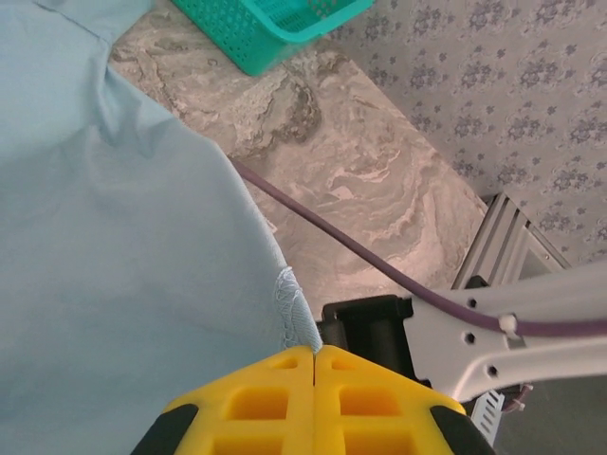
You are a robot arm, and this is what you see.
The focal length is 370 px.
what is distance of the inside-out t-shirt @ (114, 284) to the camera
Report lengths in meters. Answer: approx. 0.276 m
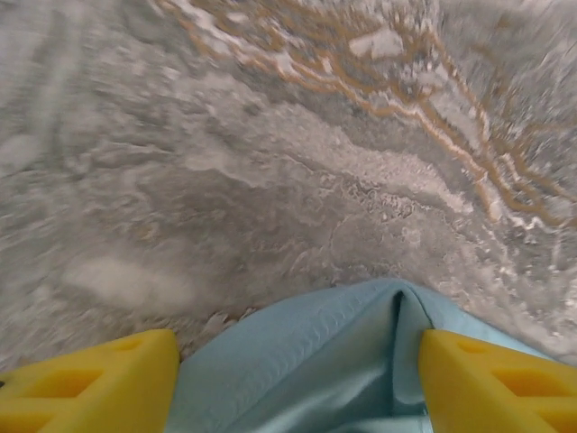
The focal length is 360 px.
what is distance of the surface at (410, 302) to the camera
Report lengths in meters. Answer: approx. 0.094 m
